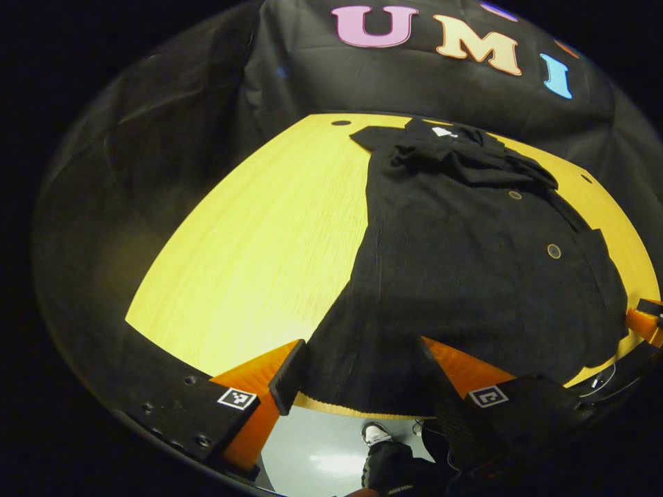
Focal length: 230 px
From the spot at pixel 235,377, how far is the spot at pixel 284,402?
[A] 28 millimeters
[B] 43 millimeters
[A] 28 millimeters

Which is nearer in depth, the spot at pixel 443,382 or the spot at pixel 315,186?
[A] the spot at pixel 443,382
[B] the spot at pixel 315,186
[A] the spot at pixel 443,382

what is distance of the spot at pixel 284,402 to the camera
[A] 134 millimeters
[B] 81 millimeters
[B] 81 millimeters

